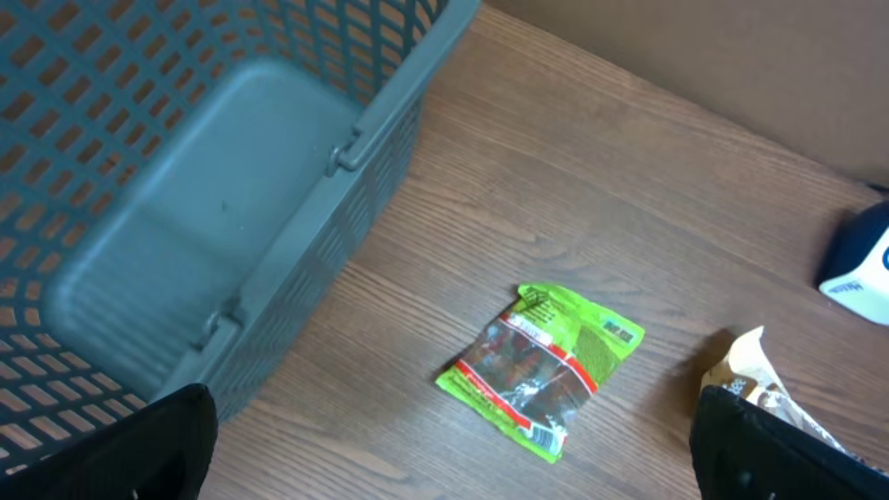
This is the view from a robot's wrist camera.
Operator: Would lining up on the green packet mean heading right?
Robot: yes
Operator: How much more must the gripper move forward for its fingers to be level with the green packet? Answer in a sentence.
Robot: The forward distance from the fingertips along the gripper's pointing direction to the green packet is 0.282m.
